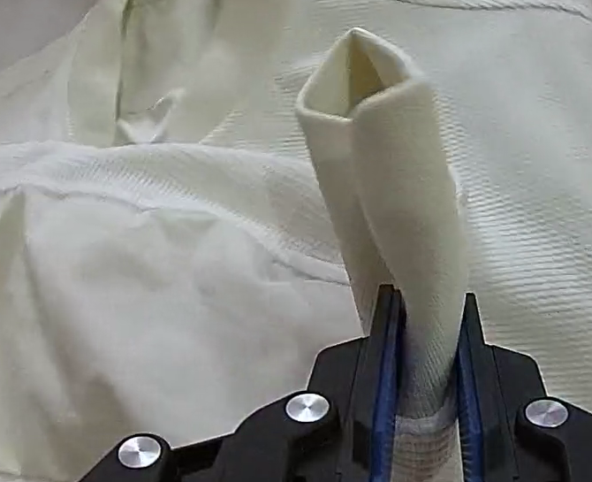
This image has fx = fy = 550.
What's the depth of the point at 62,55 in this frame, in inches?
Somewhere near 12.3 inches.

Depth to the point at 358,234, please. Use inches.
Estimated at 4.2 inches.

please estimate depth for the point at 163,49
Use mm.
267 millimeters or so.

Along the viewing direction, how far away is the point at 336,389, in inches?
The camera is 3.5 inches from the point at 336,389.

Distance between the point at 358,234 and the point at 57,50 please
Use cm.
I get 30.0 centimeters.

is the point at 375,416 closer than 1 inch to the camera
No

